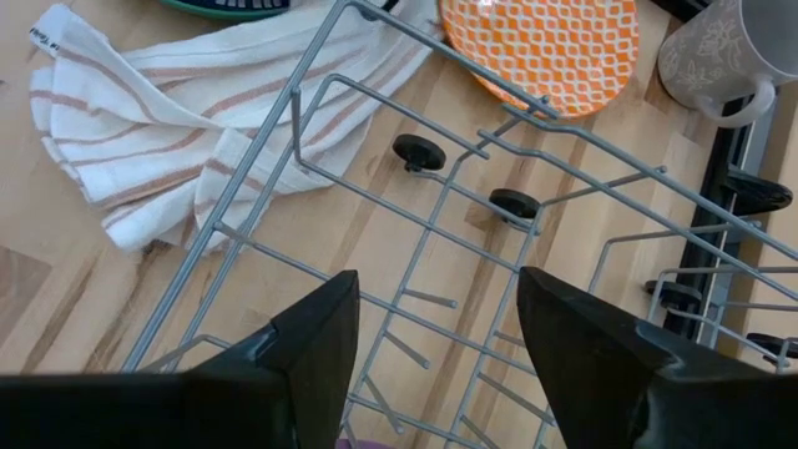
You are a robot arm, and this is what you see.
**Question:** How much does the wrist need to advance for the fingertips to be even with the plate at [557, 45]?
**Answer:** 345 millimeters

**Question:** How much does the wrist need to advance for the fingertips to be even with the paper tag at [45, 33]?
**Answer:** 233 millimeters

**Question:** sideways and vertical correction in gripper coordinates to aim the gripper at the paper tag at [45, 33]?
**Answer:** left: 274 millimeters and up: 84 millimeters

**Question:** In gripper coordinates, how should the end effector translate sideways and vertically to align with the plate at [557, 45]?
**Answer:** right: 147 millimeters and up: 82 millimeters

